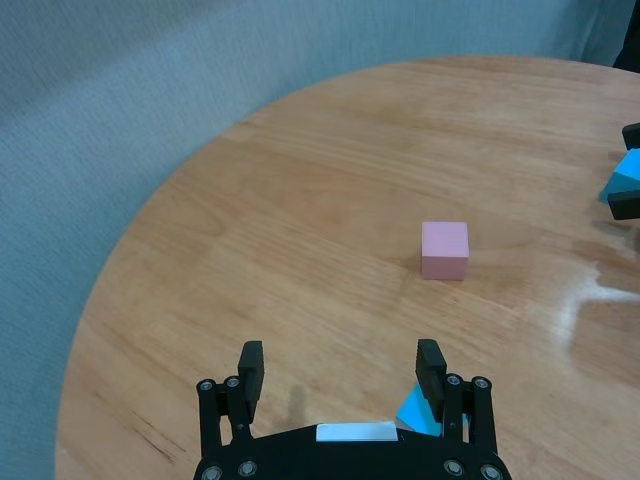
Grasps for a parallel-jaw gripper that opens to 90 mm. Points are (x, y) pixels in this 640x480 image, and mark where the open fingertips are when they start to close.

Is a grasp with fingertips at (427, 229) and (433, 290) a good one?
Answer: Yes

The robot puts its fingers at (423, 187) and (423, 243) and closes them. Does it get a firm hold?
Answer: No

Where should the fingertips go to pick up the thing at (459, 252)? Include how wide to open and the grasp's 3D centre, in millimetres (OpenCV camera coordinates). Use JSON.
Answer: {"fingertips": [[406, 256], [481, 259]], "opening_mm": 53, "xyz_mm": [93, 10, 286]}

